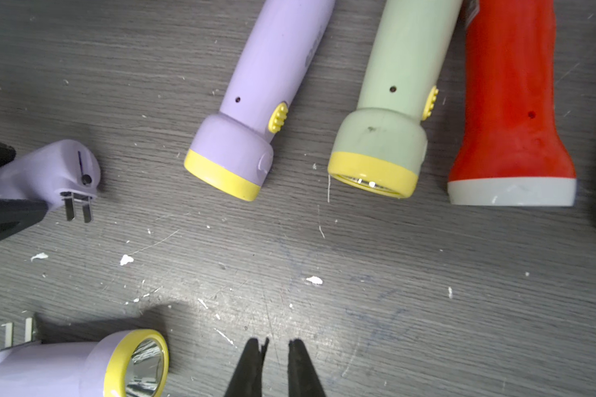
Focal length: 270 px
- forward reach from the jaw tips to the dark groove at pixel (80, 163): 10.4 cm.
- sideways offset of the dark groove at pixel (80, 163) from fingertips: 13.2 cm to the left.
- wrist-cam vertical offset from the gripper axis to the dark groove at pixel (80, 163): 2.7 cm up.
